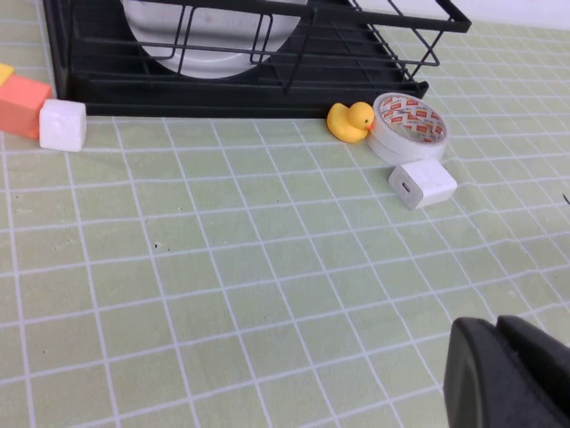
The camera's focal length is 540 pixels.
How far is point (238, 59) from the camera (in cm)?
57.7
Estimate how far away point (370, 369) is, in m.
0.419
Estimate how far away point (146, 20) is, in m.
0.522
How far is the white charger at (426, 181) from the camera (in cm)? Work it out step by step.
Real span ≈ 6.1 cm
Opposite edges: (394, 190), (450, 175)
Span in the image = sqrt((450 - 394)^2 + (190 - 175)^2) = 58 px
Depth = focal length * real span / span in the image = 540 * 6.1 / 58 = 56.8 cm
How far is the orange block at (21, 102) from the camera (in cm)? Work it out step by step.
Real span ≈ 4.8 cm
Opposite edges: (13, 133), (29, 79)
Span in the image = sqrt((29 - 13)^2 + (133 - 79)^2) = 56 px
Depth = focal length * real span / span in the image = 540 * 4.8 / 56 = 46.3 cm
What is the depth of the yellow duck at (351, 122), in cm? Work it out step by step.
Real span ≈ 5.0 cm
Opposite edges: (327, 122), (372, 122)
Span in the image = 372 - 327 = 45 px
Depth = focal length * real span / span in the image = 540 * 5.0 / 45 = 60.0 cm
